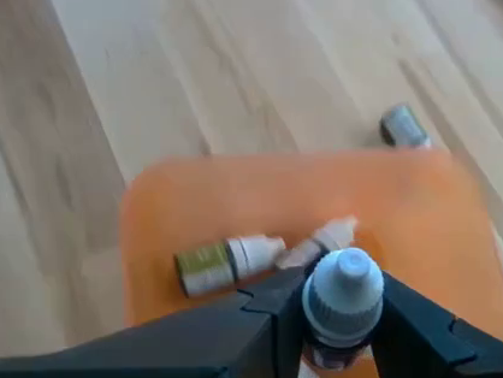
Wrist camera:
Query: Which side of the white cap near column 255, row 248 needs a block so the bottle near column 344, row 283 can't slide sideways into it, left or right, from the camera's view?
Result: right
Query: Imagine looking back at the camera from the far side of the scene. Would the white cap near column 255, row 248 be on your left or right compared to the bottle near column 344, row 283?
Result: right
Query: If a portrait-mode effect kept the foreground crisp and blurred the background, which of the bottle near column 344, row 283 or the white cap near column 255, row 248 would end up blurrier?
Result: the white cap
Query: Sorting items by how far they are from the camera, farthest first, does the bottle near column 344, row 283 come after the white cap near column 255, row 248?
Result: yes
